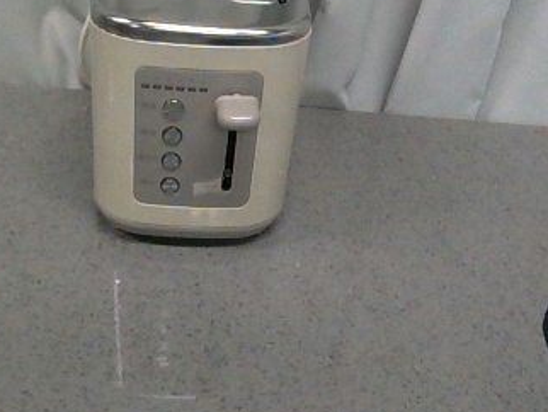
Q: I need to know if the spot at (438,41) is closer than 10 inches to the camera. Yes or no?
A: No
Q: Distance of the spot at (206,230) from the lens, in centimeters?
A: 50.6 centimeters
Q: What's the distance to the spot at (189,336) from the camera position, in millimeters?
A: 450 millimeters
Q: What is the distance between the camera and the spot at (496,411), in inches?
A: 17.2 inches
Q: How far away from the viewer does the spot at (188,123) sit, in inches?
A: 17.6 inches
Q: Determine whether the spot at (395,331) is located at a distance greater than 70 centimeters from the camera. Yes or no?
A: No
